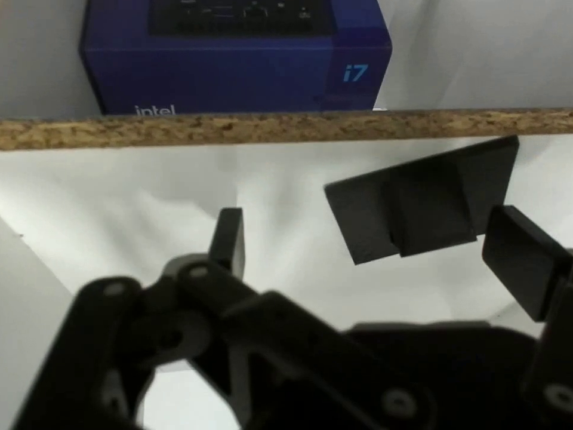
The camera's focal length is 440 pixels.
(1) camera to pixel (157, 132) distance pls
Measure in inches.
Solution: 5.5 in
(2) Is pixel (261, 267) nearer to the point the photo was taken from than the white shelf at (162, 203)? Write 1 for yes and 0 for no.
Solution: 0
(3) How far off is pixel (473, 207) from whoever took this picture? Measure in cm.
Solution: 17.2 cm
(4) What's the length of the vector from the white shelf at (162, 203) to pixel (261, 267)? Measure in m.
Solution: 0.065 m
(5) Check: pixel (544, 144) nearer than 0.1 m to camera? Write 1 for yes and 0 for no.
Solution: 0
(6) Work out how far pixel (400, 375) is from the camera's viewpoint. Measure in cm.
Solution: 7.2 cm
